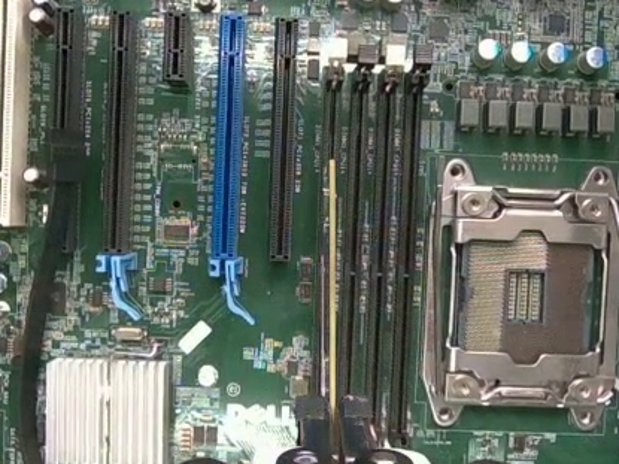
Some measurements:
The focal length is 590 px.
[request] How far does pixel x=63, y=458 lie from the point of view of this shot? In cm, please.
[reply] Pixel x=63, y=458 sits about 21.7 centimeters away.
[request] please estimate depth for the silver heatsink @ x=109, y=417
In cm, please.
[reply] Roughly 21.8 centimeters.
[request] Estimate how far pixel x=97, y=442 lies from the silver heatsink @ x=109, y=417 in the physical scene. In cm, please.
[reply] Close to 1.0 centimeters.
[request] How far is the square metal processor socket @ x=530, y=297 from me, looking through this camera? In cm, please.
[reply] It's 22.9 centimeters away.
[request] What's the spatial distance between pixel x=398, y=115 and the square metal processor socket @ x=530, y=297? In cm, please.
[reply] Close to 8.7 centimeters.
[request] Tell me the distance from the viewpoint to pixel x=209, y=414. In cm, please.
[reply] Somewhere near 22.6 centimeters.
